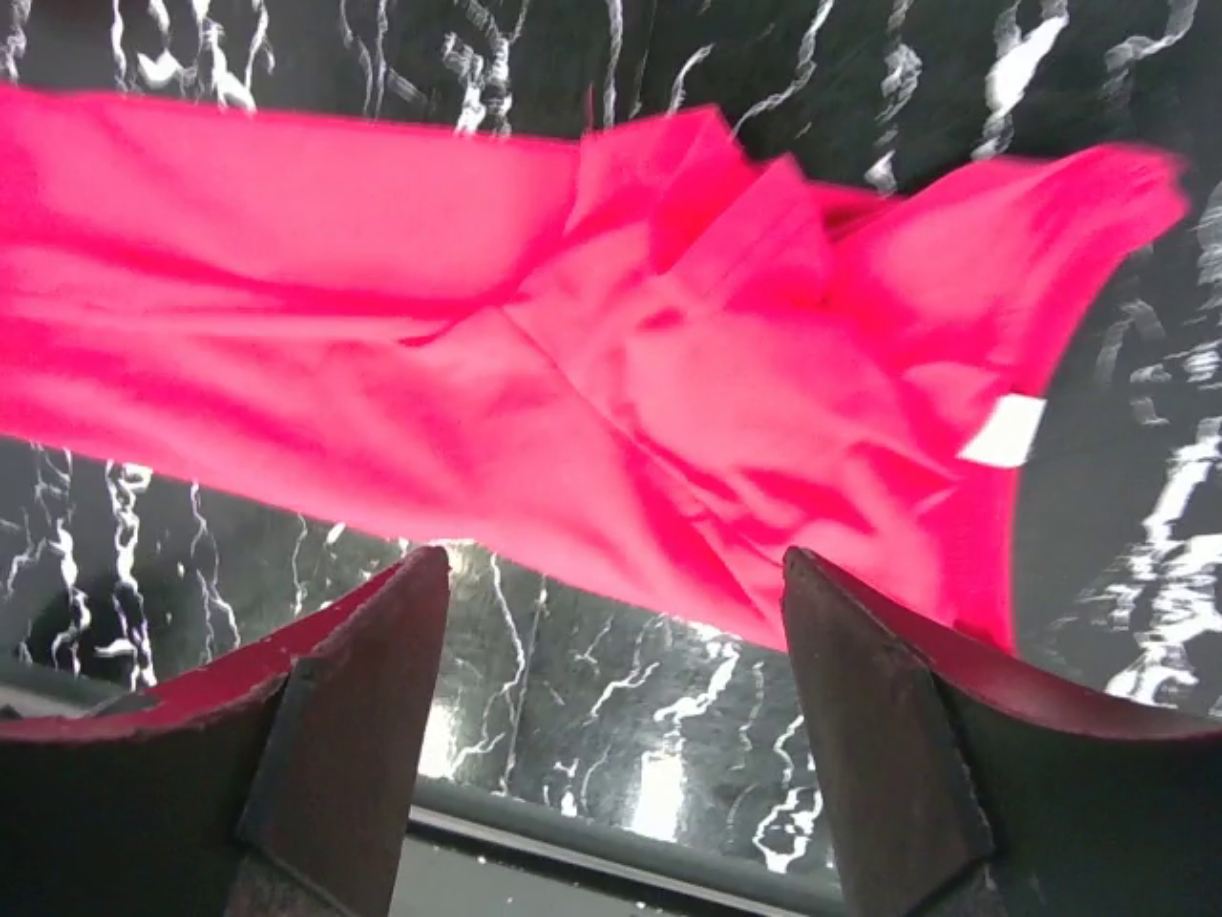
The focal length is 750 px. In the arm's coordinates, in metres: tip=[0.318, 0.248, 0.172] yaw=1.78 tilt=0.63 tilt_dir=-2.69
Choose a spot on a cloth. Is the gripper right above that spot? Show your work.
Cloth: pixel (634, 358)
Spot straight below the gripper: (680, 420)
Offset right in the image ~ -0.017 m
Offset up in the image ~ 0.025 m
Image right, in the arm's axes = (cos(yaw), sin(yaw)) = (cos(1.78), sin(1.78)) = (-0.208, 0.978)
Image up, in the arm's axes = (-sin(yaw), cos(yaw)) = (-0.978, -0.208)
Move = offset right * image right + offset up * image up = -0.017 * (-0.208, 0.978) + 0.025 * (-0.978, -0.208) = (-0.021, -0.022) m
New position = tip + move = (0.318, 0.248) + (-0.021, -0.022) = (0.297, 0.226) m
Distance to move = sqrt((-0.021)**2 + (-0.022)**2) = 0.030 m
Lined up (within 0.02 m)? 0.030 >= 0.02, so no
